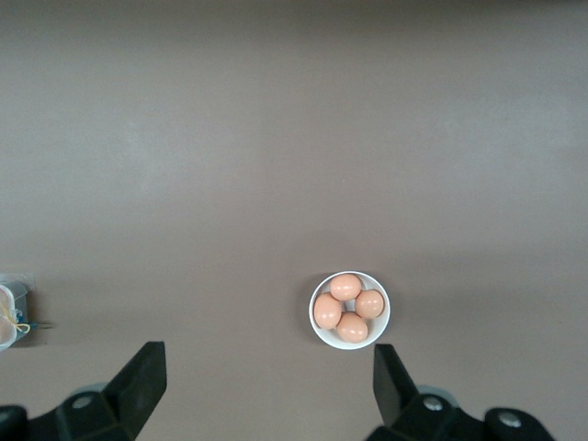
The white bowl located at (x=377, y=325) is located 0.41 m from the end effector's fingertips.
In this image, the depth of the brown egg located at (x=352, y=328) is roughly 0.52 m.
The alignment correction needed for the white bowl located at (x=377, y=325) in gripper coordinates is 0.14 m to the right and 0.14 m down.
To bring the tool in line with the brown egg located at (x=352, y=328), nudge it right.
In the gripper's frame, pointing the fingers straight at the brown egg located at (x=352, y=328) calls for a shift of 0.10 m to the right and 0.14 m down.
